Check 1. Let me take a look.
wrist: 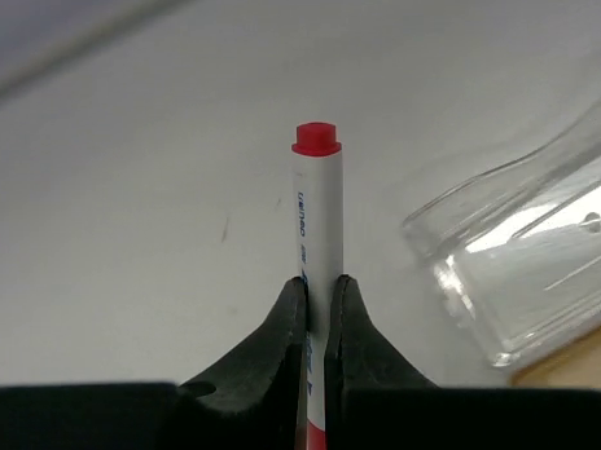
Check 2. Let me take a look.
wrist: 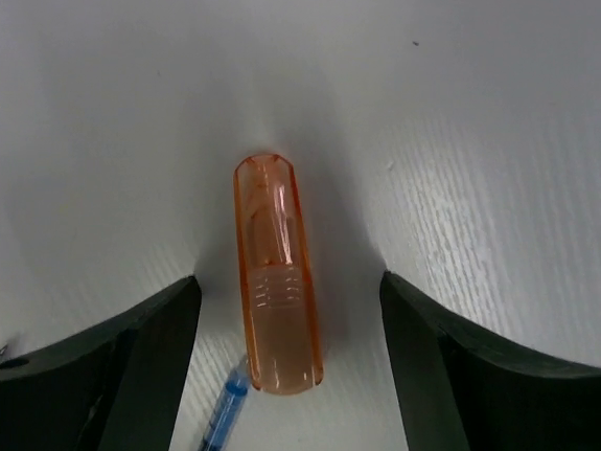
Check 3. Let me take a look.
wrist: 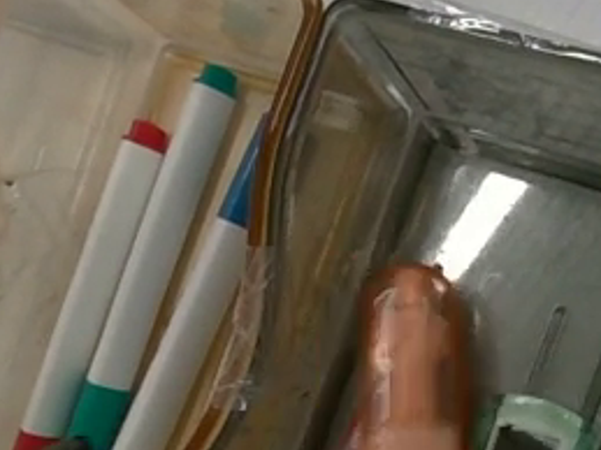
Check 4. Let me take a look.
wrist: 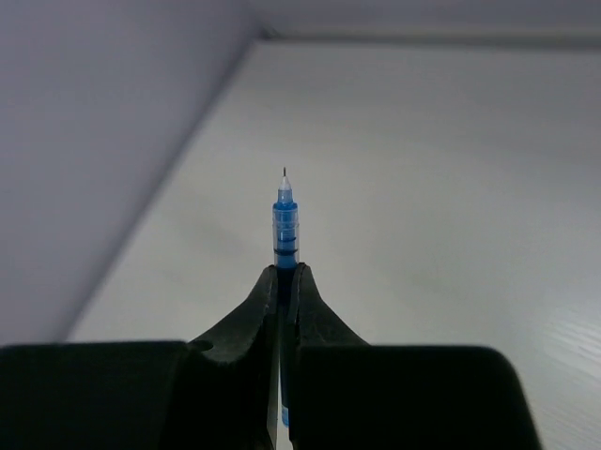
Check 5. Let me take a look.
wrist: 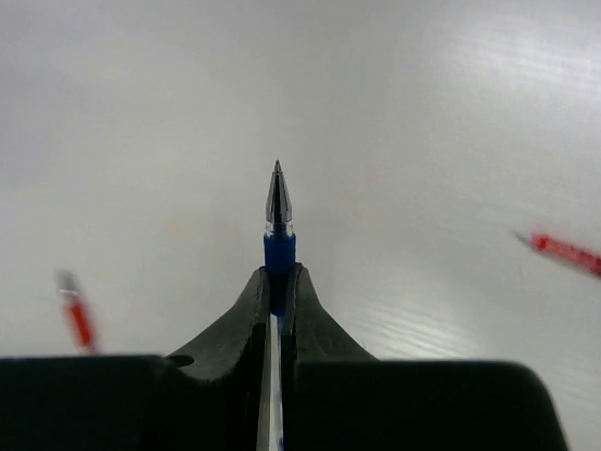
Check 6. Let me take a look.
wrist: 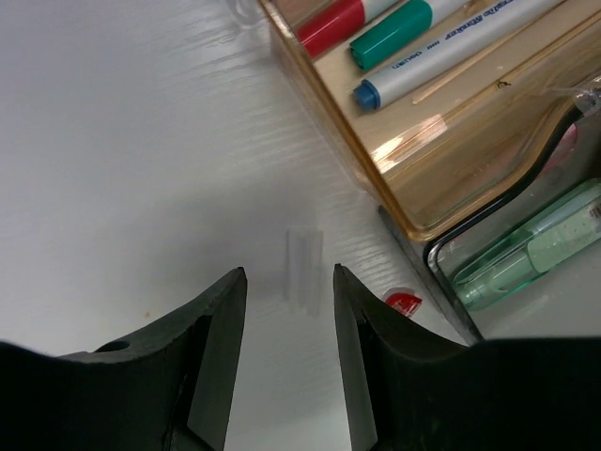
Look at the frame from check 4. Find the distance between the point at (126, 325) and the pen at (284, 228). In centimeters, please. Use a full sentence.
Measured in 3D, the distance from the point at (126, 325) to the pen at (284, 228) is 48.1 centimetres.
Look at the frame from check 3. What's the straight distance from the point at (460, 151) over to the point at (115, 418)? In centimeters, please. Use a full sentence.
Between the point at (460, 151) and the point at (115, 418), the distance is 11.6 centimetres.
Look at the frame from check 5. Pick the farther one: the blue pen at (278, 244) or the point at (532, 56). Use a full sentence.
Between the point at (532, 56) and the blue pen at (278, 244), the one that lies farther from the camera is the point at (532, 56).
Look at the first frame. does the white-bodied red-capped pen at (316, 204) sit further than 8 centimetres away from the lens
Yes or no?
Yes.
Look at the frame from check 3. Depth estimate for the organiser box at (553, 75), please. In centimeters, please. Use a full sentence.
The organiser box at (553, 75) lies at roughly 17.7 centimetres from the camera.
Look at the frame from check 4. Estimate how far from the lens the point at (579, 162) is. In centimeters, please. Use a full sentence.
The distance between the lens and the point at (579, 162) is 33.7 centimetres.
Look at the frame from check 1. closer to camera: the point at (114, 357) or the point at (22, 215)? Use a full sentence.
For the point at (114, 357) versus the point at (22, 215), closer to the camera is the point at (114, 357).
